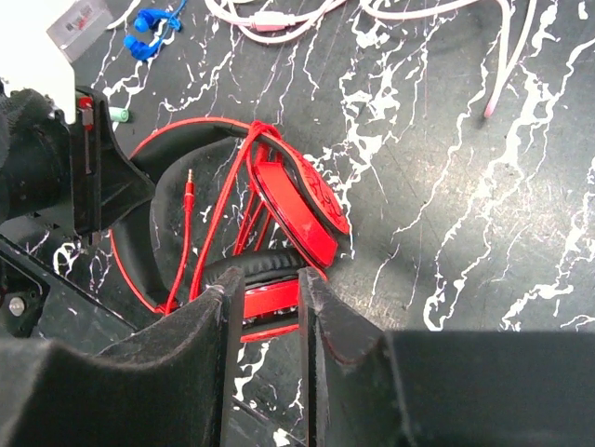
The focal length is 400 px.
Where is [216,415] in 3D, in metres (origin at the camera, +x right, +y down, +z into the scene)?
(-0.021, 0.050, 0.104)

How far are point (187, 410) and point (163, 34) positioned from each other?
1.229ft

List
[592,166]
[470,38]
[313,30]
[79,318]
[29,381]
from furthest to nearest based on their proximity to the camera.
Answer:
[79,318] → [313,30] → [470,38] → [592,166] → [29,381]

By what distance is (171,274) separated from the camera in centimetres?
36.7

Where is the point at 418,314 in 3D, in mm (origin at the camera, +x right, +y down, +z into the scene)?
(91, 68, 303)

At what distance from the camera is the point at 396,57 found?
1.009 feet

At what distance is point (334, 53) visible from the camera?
322 mm

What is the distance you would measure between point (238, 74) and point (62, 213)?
18.3 cm

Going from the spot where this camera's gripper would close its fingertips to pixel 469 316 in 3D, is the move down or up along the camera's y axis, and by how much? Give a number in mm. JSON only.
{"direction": "down", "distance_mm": 48}

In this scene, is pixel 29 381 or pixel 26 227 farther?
pixel 26 227

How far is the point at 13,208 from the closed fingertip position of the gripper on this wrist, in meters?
0.17

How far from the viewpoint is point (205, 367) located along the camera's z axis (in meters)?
0.09

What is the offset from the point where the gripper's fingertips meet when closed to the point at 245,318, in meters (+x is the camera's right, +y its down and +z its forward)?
(-0.023, 0.043, 0.116)

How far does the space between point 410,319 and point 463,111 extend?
158 mm

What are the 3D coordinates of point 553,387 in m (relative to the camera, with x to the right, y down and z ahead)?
(0.020, 0.013, 0.032)

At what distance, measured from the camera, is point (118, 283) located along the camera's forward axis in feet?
1.27

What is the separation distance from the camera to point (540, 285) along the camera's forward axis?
279 millimetres

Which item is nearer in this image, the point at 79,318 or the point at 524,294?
the point at 524,294

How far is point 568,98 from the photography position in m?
0.27

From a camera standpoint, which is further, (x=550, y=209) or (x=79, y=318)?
(x=79, y=318)

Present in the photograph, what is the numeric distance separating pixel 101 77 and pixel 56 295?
9.00 inches

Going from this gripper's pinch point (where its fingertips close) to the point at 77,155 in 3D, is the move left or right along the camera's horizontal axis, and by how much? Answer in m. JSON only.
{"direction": "left", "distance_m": 0.118}

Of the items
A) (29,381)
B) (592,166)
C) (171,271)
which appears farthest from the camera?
(171,271)

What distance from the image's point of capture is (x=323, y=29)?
32.5cm

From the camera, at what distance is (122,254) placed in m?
0.32

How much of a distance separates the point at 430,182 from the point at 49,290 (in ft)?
1.29

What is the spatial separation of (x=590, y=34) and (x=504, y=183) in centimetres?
11.0
